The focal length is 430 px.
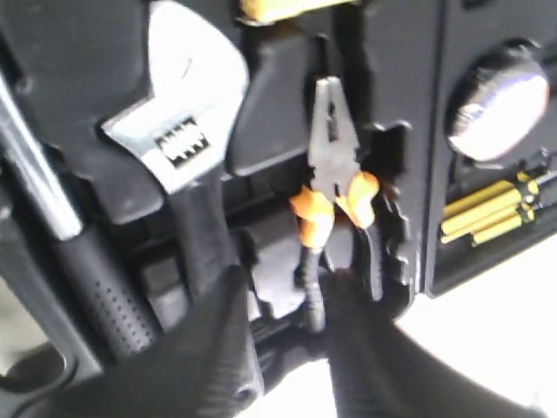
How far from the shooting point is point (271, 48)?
149mm

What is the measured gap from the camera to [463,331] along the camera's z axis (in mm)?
403

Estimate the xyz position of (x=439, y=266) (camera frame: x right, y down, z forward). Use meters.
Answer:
(0.107, 0.050, 0.288)

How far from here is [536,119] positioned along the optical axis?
0.241 meters

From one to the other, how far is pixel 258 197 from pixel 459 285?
0.174 meters

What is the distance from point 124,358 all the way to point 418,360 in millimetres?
151

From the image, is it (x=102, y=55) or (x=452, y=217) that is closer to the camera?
(x=102, y=55)

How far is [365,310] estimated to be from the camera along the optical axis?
3.58 inches

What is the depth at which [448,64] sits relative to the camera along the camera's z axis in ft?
0.627

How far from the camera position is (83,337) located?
169mm

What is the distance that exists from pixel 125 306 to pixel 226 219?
0.055 metres

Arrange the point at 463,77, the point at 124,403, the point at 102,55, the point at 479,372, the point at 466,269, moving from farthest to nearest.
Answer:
the point at 479,372 → the point at 466,269 → the point at 463,77 → the point at 102,55 → the point at 124,403

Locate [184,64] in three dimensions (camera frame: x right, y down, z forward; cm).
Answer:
(-3.0, -4.1, 14.1)

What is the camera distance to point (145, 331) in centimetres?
18.6

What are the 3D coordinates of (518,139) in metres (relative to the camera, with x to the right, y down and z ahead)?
(0.134, -0.029, 0.241)

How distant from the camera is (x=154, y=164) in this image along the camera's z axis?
0.501 feet

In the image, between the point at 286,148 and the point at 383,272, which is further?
the point at 383,272

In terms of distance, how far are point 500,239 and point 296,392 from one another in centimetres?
18.3

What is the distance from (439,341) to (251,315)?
0.798 ft

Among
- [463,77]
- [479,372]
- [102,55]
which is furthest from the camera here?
[479,372]

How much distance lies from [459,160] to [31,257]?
21.7 centimetres

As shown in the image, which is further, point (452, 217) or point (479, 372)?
point (479, 372)

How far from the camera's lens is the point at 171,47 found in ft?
0.450
